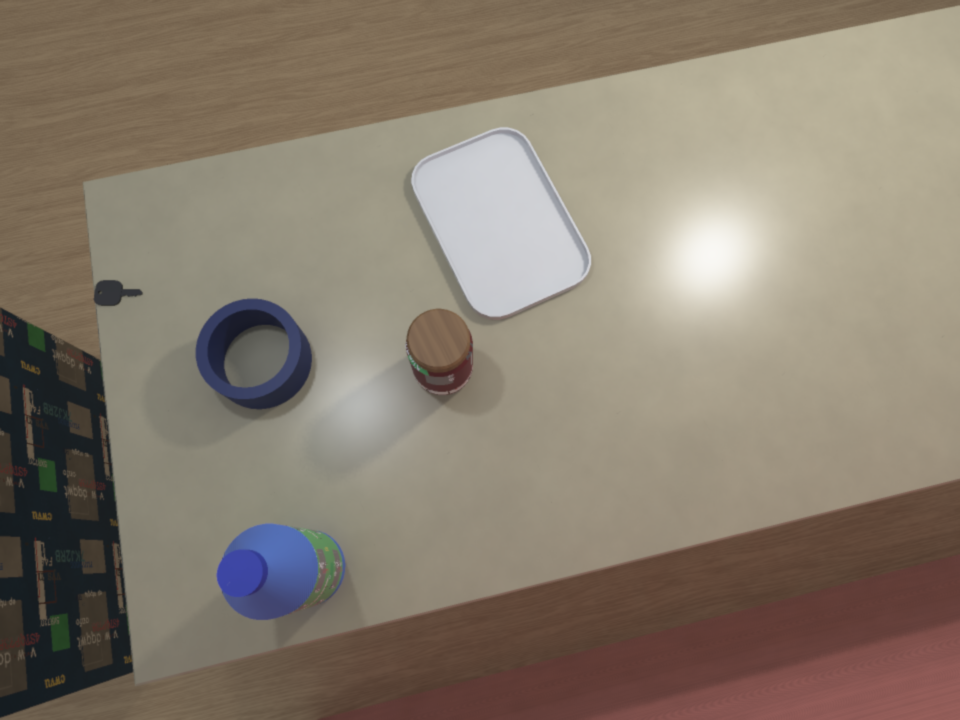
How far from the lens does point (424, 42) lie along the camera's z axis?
1.61 m

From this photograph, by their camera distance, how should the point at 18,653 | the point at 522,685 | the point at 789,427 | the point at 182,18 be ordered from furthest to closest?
the point at 182,18
the point at 522,685
the point at 18,653
the point at 789,427

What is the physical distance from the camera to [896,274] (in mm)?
751

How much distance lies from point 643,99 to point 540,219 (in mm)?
189

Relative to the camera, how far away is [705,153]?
0.79m

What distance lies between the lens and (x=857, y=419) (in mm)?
710

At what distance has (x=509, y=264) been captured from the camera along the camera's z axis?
747 millimetres

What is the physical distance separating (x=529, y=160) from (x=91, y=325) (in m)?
1.06

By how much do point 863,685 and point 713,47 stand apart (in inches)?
54.25

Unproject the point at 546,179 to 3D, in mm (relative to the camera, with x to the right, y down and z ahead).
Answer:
(71, -192, 770)

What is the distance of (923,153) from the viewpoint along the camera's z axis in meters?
0.79

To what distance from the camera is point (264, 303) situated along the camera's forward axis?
27.01 inches

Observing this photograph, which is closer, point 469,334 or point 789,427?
point 469,334

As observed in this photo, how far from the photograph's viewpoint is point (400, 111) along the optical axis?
156.8 centimetres

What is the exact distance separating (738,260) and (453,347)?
0.33 meters

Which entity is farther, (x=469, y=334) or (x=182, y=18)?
(x=182, y=18)

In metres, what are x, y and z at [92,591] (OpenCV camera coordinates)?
(-0.585, 0.349, 1.090)
